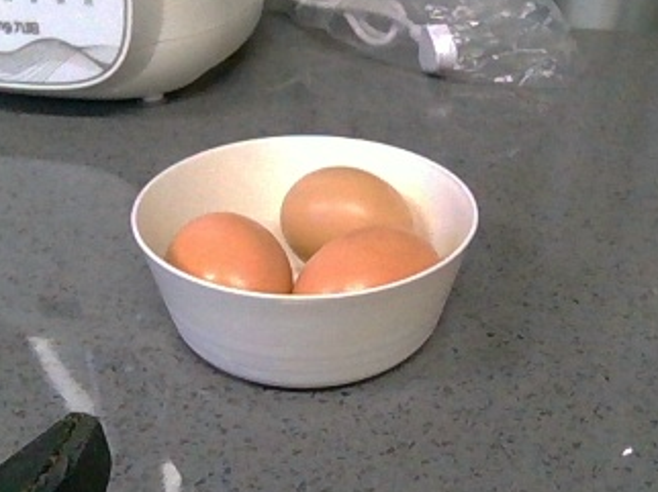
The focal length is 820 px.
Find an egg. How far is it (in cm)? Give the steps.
Position in the image: (225, 248)
Endpoints: (178, 232), (291, 270)
Apparent size = sqrt((291 - 178)^2 + (270 - 232)^2) = 119 px
Physical size ≈ 4.1 cm
Distance = focal length * physical size / apparent size = 820 * 4.1 / 119 = 28.3 cm
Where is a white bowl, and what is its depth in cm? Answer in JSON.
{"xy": [280, 339], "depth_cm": 25.0}
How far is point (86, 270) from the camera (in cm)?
33.9
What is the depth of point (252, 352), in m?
0.257
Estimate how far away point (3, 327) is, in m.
0.301
